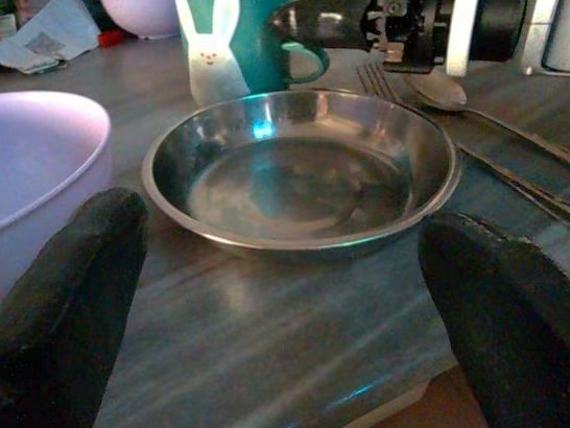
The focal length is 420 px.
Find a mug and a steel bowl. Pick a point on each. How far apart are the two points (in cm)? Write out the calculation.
Mug: at (237, 56), depth ≈ 27.7 cm
Steel bowl: at (290, 174), depth ≈ 24.7 cm
Offset across the image ≈ 8.5 cm
Depth offset = 27.7 - 24.7 = 3.0 cm
Straight-line distance = sqrt(offset across the image^2 + depth offset^2) = sqrt(8.5^2 + 3.0^2) = 9.0 cm
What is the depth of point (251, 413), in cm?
14.2
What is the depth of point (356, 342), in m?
0.160
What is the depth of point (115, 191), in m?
0.093
